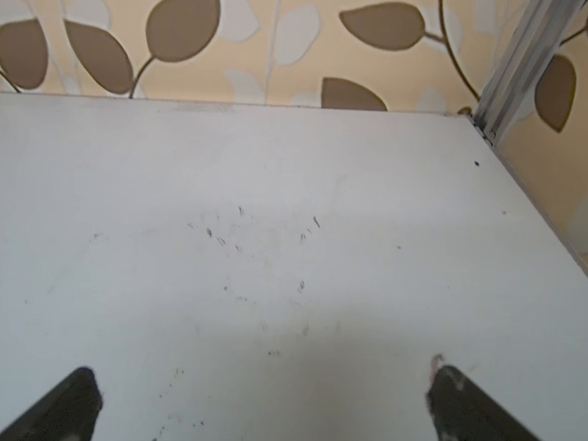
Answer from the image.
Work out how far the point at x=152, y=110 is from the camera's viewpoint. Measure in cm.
41.7 cm
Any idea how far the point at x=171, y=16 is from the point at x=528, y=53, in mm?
440 mm
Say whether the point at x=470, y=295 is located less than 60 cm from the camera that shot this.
Yes
